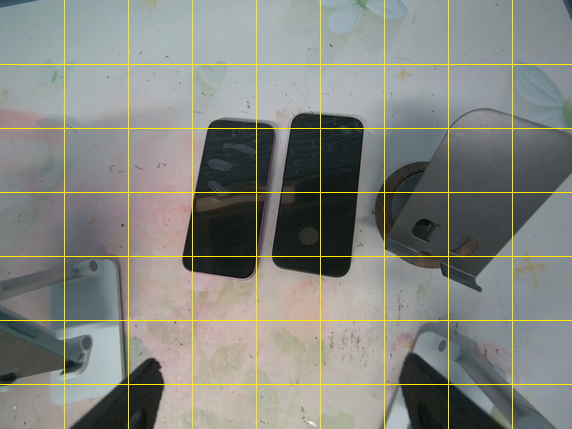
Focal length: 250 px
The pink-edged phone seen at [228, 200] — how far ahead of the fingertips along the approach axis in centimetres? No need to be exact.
Looks like 16 cm.
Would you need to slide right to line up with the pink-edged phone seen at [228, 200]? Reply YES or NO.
NO
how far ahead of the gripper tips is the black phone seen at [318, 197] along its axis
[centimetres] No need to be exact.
16 cm more.
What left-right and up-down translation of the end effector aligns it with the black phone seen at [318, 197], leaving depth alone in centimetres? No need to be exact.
It needs 4 cm right and 1 cm up.
